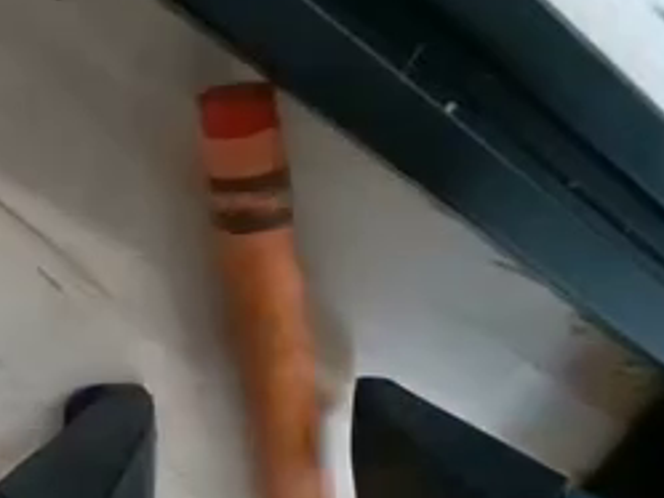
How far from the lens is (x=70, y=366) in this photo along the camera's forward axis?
0.325 ft

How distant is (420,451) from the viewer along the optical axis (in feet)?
0.278

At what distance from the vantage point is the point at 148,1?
87mm

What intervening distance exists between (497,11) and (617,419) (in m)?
0.077

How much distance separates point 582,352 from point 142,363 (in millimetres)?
63

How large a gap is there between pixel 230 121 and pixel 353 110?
0.018 meters

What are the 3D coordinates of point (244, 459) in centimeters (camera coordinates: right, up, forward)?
(-1.2, -2.8, 11.4)

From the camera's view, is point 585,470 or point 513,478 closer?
point 513,478

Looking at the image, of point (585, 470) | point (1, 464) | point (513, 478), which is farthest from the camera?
point (585, 470)

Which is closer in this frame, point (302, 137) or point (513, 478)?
point (513, 478)

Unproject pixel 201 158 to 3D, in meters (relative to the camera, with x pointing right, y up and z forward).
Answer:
(-0.015, 0.010, 0.096)

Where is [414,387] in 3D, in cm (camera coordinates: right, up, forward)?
(1.0, -1.9, 12.0)

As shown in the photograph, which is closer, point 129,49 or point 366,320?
point 129,49

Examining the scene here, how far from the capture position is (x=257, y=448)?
0.372ft

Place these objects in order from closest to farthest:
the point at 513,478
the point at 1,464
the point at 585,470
1. the point at 513,478
2. the point at 1,464
3. the point at 585,470

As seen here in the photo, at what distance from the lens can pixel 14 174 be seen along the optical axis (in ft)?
0.290

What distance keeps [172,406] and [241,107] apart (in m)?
0.039

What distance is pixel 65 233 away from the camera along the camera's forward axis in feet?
0.305

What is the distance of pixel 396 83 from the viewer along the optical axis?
8.2cm

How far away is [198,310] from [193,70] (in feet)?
0.094

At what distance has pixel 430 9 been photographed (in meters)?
0.081

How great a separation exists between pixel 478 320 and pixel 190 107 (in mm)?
50

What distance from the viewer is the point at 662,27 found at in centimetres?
10.9
